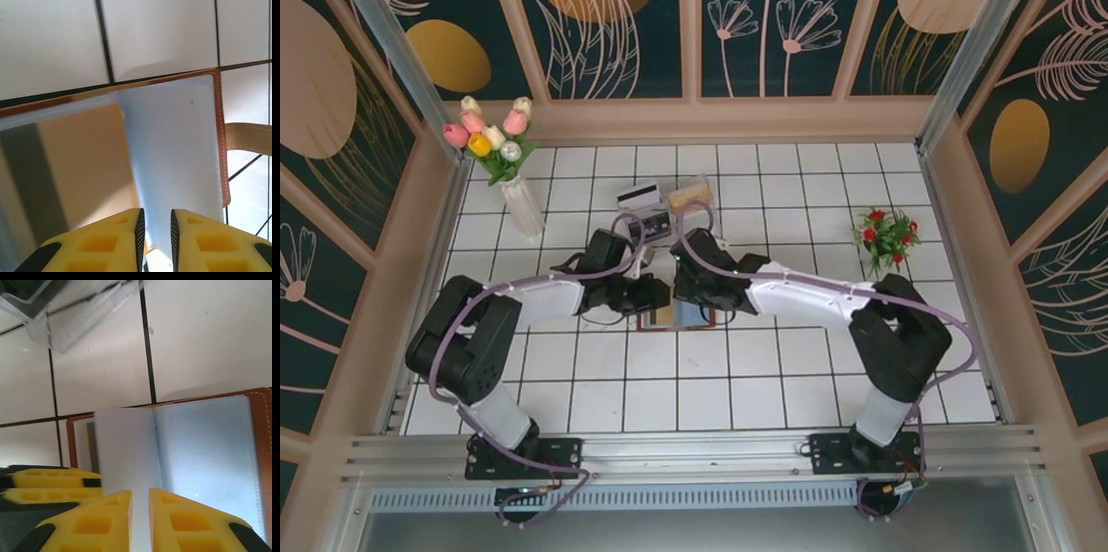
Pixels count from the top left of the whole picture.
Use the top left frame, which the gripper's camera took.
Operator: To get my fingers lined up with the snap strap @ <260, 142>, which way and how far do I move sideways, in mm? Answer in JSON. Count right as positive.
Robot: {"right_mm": 69}
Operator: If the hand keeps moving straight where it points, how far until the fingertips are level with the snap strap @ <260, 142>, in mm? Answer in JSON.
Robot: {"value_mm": 64}
